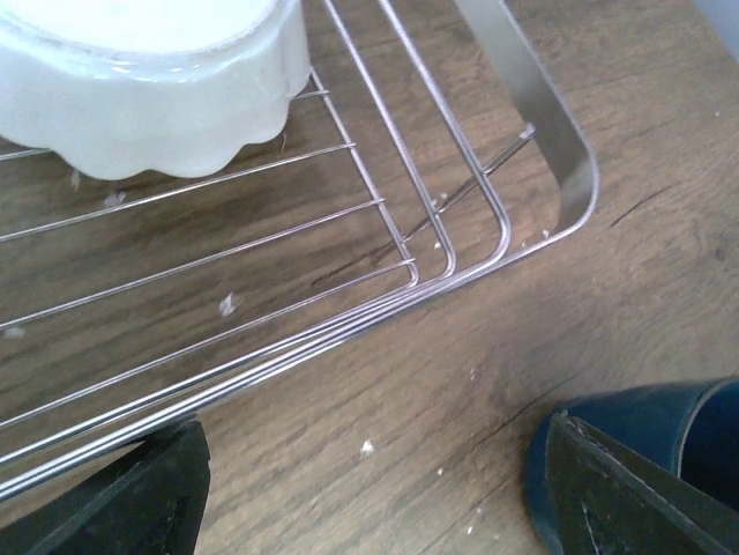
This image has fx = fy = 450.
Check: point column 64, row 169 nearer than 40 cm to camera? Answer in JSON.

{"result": true}

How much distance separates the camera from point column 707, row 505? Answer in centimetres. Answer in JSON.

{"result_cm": 5.8}

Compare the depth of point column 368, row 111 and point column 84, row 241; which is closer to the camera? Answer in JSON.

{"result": "point column 84, row 241"}

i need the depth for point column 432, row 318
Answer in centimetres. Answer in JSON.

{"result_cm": 22.2}

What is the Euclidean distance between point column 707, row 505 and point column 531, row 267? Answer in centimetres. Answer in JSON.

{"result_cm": 20.0}

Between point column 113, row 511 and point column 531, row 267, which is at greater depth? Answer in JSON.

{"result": "point column 531, row 267"}

